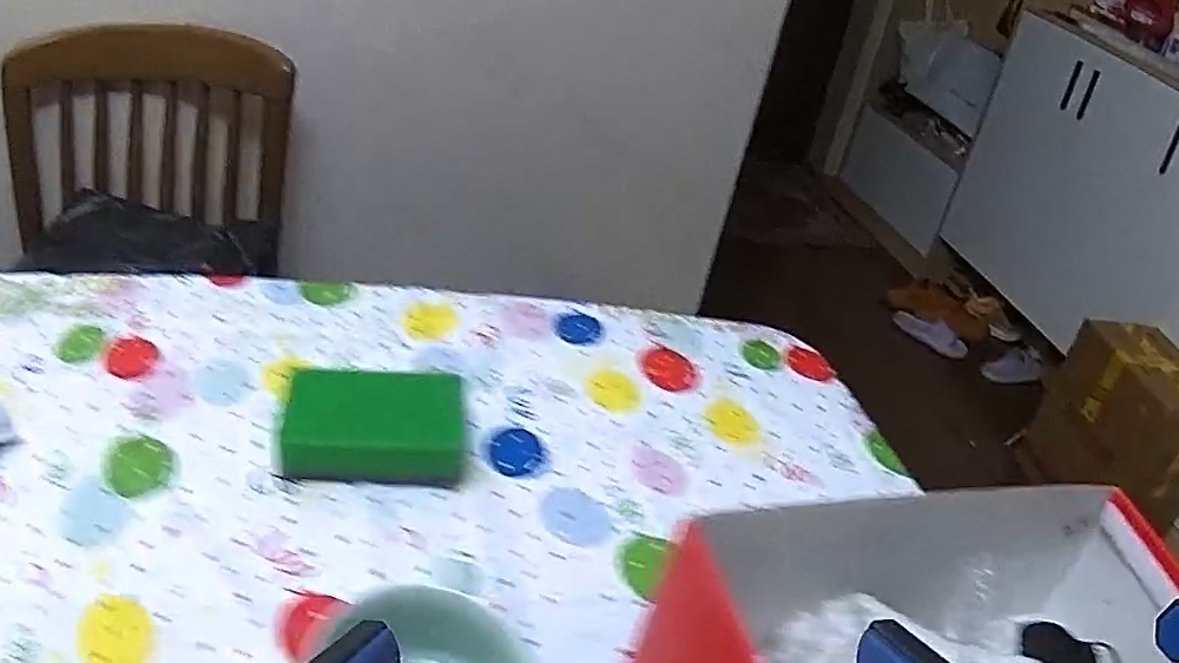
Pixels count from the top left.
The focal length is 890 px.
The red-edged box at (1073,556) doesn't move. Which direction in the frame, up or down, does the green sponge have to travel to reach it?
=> down
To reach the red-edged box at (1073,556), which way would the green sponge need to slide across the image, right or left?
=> right
